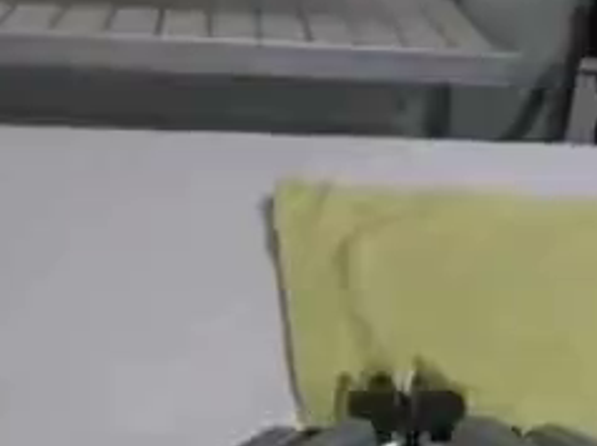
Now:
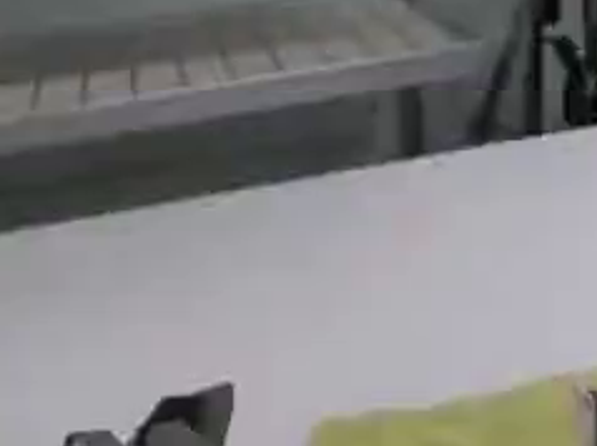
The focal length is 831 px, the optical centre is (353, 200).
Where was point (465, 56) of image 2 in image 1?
[503, 65]
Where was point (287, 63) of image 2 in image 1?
[322, 36]
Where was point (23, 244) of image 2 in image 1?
out of view
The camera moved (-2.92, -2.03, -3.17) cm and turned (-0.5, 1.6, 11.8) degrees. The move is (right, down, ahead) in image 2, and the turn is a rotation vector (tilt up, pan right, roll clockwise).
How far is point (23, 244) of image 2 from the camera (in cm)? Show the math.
Same point in image 1: out of view, so can't triangulate
Estimated depth: about 48.9 cm
